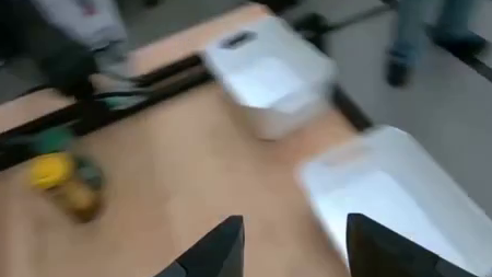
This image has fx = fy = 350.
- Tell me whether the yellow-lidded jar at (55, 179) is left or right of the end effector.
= left
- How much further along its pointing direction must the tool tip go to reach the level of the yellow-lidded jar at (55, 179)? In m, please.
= 0.307
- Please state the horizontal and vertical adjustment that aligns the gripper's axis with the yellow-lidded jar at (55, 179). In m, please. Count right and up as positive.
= (-0.263, -0.109)
